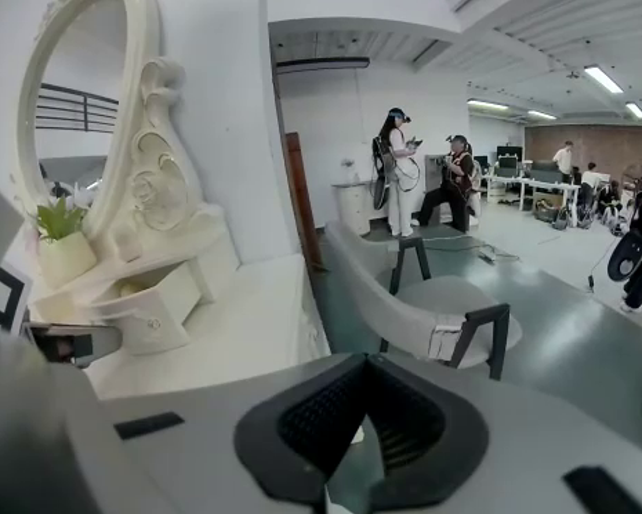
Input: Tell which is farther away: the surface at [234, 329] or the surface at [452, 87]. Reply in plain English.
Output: My answer is the surface at [452, 87].
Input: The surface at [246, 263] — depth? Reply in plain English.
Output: The surface at [246, 263] sits about 1.4 ft away.
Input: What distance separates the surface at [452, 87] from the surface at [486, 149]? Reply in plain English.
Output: Straight line: 6.8 ft.
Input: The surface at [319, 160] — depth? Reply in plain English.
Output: About 9.2 ft from the camera.
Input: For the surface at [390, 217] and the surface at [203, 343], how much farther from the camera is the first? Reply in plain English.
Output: About 7.7 ft further away.
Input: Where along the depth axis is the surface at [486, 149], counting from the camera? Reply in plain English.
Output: 11.6 ft, roughly.
